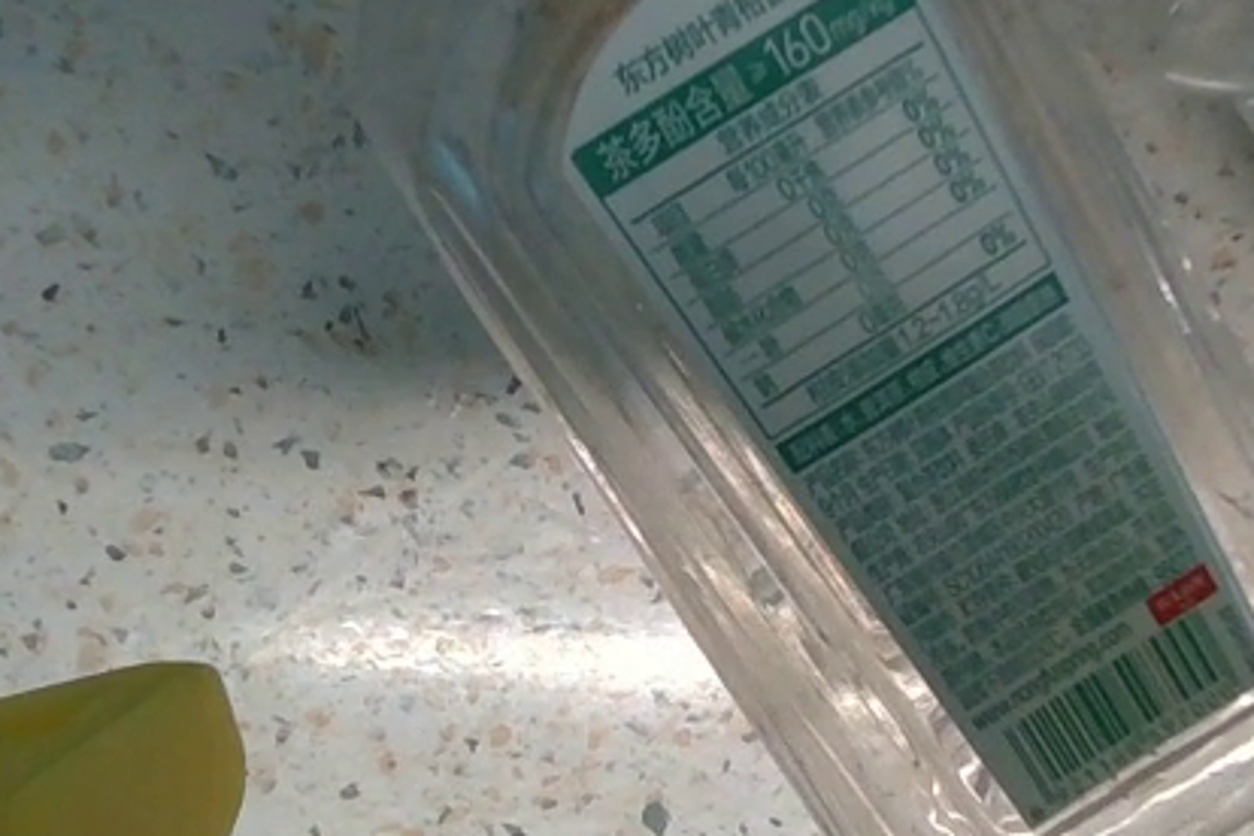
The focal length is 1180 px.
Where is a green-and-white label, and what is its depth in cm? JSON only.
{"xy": [786, 146], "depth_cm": 9.1}
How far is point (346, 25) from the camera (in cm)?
14.2
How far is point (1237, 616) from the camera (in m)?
0.101
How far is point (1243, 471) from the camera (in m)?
0.101
